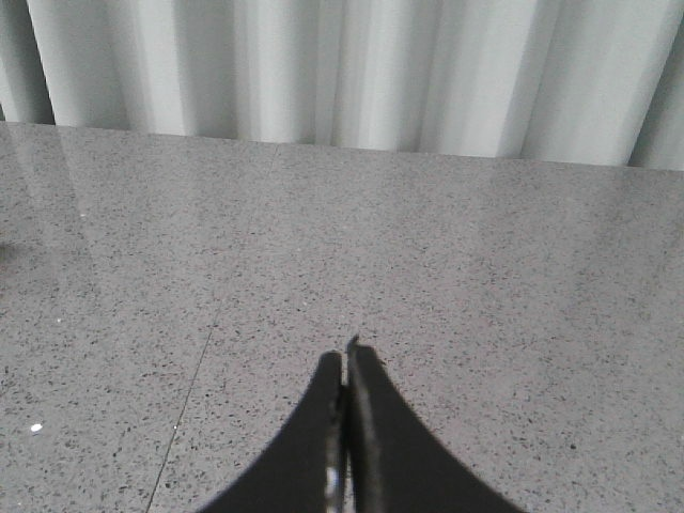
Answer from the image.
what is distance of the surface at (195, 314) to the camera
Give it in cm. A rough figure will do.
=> 39 cm
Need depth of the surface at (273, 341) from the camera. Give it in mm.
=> 377 mm
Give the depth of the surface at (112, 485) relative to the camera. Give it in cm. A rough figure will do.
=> 28 cm
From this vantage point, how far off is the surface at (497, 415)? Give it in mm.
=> 336 mm
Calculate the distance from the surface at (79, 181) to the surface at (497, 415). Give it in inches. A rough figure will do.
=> 18 in
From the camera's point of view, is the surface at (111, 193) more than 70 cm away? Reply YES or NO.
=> NO
